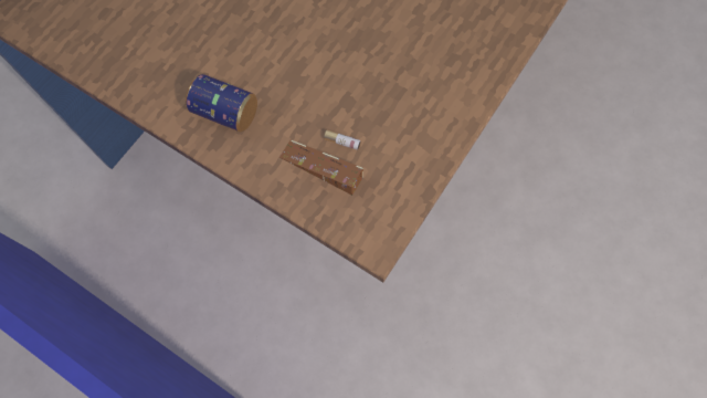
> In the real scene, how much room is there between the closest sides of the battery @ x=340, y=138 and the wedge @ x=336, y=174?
28 mm
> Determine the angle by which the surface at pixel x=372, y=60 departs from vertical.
90°
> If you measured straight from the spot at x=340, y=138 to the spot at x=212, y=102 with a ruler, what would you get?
236 mm
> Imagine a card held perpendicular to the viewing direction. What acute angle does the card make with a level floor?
21°
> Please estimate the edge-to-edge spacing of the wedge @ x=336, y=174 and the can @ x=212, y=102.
79 mm
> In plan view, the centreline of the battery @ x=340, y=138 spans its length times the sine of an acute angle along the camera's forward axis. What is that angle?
20°
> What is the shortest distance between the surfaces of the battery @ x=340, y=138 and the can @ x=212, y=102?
137 mm
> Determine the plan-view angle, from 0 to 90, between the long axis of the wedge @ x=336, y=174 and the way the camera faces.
57°
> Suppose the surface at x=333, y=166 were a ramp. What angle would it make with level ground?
15°
